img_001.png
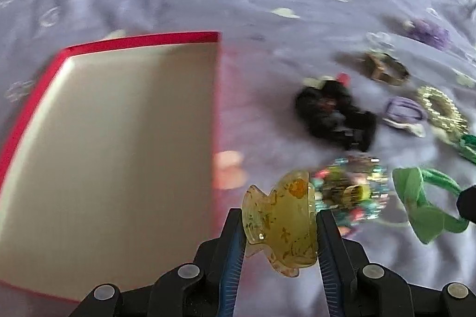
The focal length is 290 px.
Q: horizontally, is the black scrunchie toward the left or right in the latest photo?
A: right
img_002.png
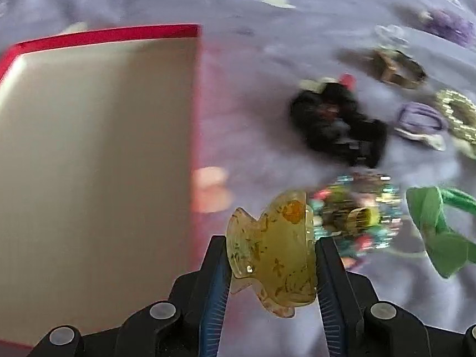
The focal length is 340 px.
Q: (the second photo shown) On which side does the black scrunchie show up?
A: right
